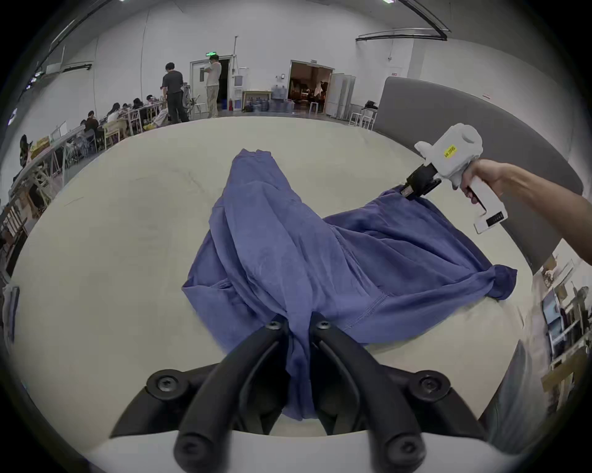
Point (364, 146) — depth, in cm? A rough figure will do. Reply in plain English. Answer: The camera sees point (364, 146) at a depth of 66 cm.
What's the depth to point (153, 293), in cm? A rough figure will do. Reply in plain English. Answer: Point (153, 293) appears at a camera distance of 14 cm.
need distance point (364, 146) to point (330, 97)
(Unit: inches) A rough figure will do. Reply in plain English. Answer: A string stretched from point (364, 146) to point (330, 97) would measure 262 in.
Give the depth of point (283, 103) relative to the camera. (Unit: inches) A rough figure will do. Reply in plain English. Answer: Point (283, 103) is at a depth of 185 in.
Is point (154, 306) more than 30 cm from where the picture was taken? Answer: No
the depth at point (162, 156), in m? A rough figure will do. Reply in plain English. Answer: The camera sees point (162, 156) at a depth of 0.40 m.
